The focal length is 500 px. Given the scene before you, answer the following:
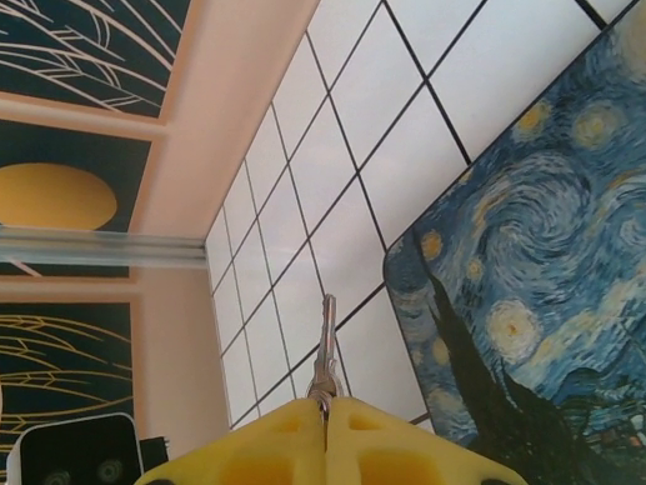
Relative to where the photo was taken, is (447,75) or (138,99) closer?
(447,75)

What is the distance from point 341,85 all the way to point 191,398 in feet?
1.684

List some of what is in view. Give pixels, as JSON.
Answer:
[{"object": "key", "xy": [324, 346]}]

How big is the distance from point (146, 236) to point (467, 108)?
639mm

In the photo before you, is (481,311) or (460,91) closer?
(481,311)

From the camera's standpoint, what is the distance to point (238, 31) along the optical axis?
0.543 metres

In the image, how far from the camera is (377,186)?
0.391m

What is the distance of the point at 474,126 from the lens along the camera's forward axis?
0.306 meters

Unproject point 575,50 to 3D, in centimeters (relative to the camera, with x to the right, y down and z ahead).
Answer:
(12.7, -9.7, 24.9)

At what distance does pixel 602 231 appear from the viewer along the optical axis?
15.6 cm

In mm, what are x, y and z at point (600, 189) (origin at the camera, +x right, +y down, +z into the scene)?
(88, -17, 157)

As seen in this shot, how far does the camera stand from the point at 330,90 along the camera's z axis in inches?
18.33

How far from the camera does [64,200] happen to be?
703 millimetres

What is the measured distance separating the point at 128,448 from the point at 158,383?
1.870 ft

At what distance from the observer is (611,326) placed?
152 millimetres

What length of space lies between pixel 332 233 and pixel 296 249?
74mm

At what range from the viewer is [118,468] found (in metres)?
0.188

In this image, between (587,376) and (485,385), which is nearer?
(587,376)
